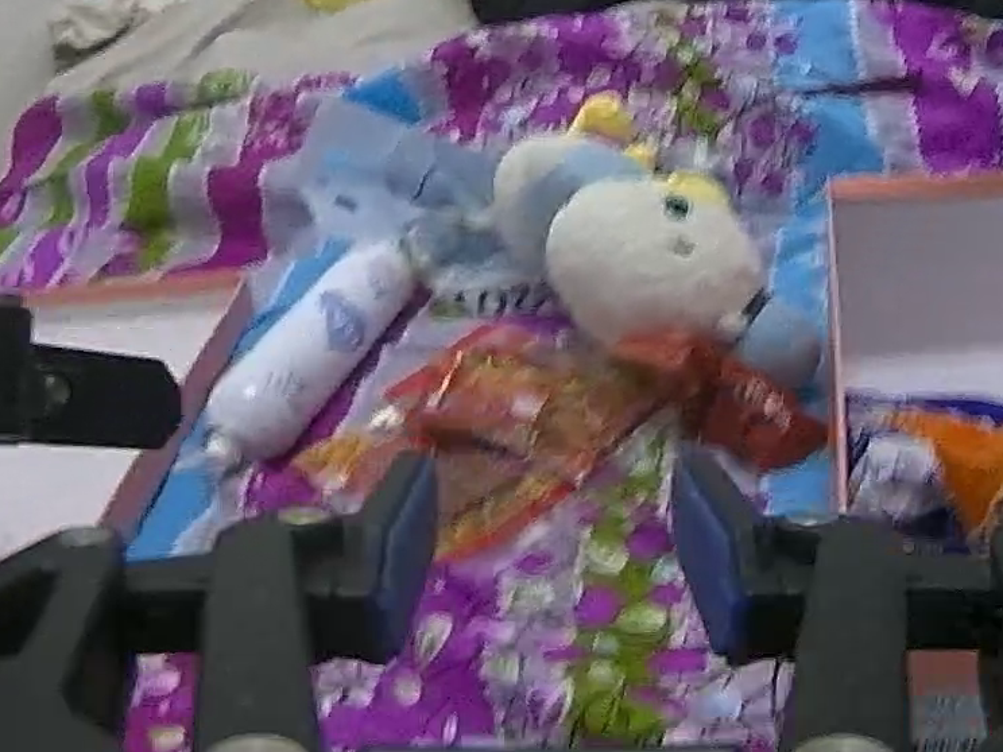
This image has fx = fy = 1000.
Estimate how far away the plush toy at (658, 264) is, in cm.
59.0
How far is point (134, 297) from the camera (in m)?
0.774
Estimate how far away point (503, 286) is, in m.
0.726
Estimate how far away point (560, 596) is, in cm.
45.2
